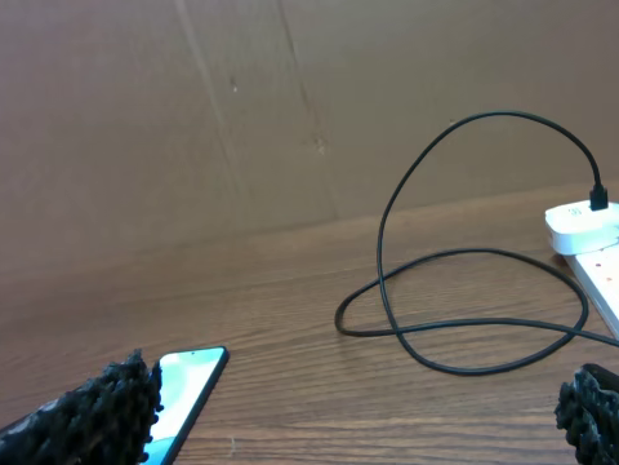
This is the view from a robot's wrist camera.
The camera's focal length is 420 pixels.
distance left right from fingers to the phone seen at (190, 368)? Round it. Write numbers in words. Seventeen centimetres left
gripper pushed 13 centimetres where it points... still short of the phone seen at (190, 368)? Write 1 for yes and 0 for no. 1
